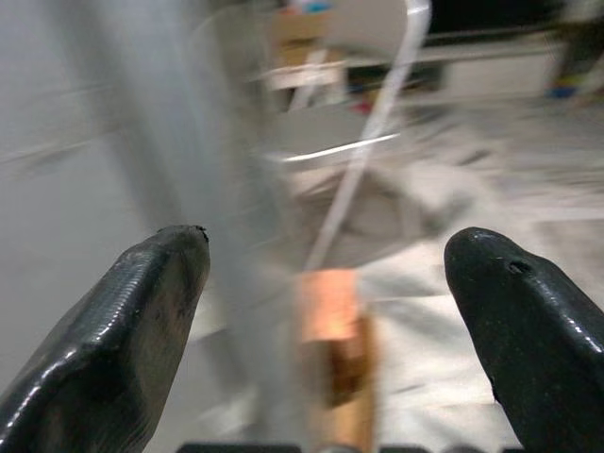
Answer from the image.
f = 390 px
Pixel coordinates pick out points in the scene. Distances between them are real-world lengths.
distance from the point at (462, 434) to the point at (147, 293) is roughly 88.9 cm
The 3D distance between the point at (129, 404) and the point at (530, 399) comes to 7.0 cm.
Measured from the camera, the point at (366, 394) is 83.5 cm away.
The point at (370, 403) has a depth from the camera of 82.6 cm.
As far as I can tell, the point at (462, 434) is 77.7 cm from the camera.
The distance separating the point at (501, 398) and the point at (370, 403) is roughly 83.1 cm.
